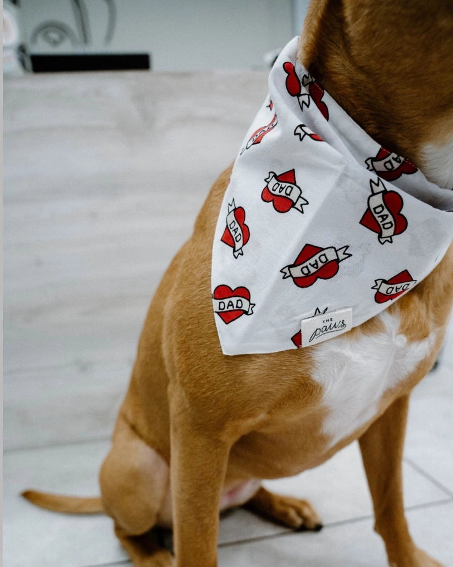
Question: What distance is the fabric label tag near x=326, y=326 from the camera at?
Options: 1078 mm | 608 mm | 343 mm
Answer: 608 mm

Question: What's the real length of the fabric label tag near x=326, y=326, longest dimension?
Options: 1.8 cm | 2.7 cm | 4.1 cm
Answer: 4.1 cm

